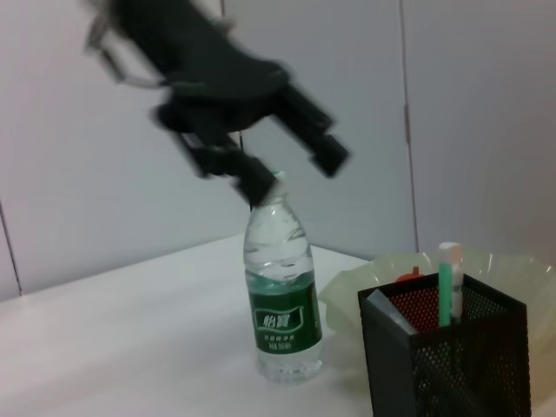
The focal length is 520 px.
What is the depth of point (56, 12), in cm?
79.1
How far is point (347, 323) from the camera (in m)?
0.458
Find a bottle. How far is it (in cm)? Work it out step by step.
Pixel: (276, 249)
Edge pixels: (247, 282), (313, 274)
Apparent span = √((313 - 247)² + (282 - 274)²) = 66 px
Real span ≈ 5.7 cm
Distance = focal length · real span / apparent span = 520 · 5.7 / 66 = 44.9 cm
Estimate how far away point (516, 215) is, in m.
0.539
